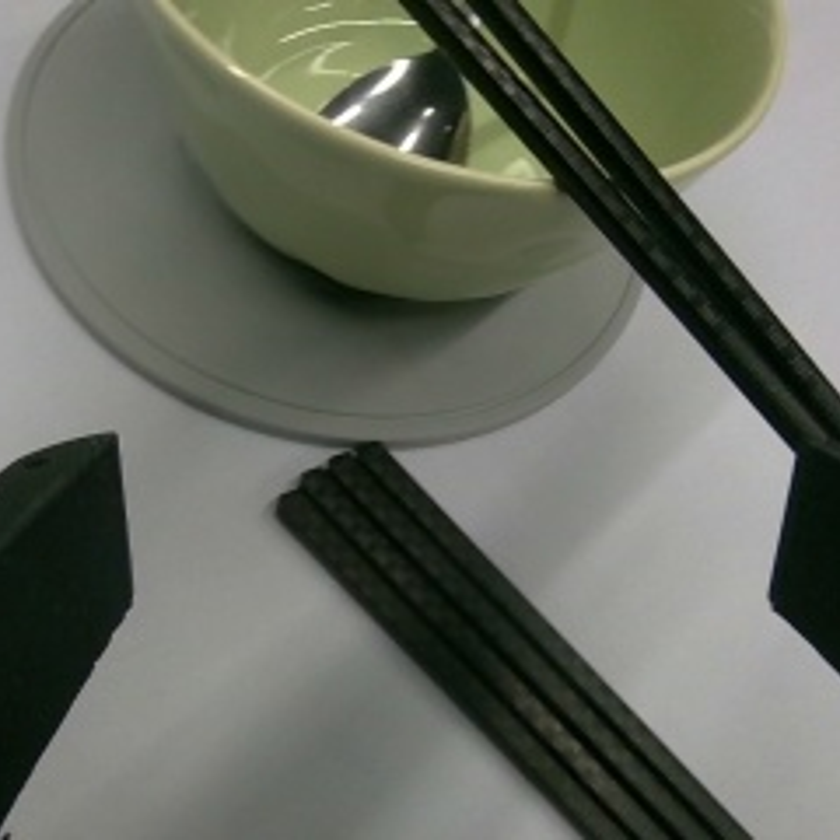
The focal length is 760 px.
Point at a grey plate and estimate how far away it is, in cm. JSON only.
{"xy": [320, 362], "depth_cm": 16.2}
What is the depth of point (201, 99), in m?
0.12
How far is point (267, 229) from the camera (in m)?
0.14
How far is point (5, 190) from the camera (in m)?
0.17
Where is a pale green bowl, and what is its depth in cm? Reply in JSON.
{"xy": [418, 229], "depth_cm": 12.1}
